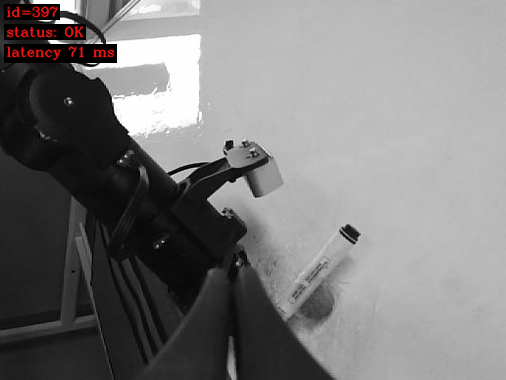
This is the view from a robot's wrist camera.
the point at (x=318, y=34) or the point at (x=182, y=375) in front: The point at (x=182, y=375).
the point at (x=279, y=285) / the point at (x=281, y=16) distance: 32.6 cm.
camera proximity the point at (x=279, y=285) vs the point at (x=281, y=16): The point at (x=279, y=285).
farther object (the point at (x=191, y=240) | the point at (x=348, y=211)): The point at (x=348, y=211).
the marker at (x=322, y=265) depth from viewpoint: 38.1 cm.
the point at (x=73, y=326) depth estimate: 130.8 cm.
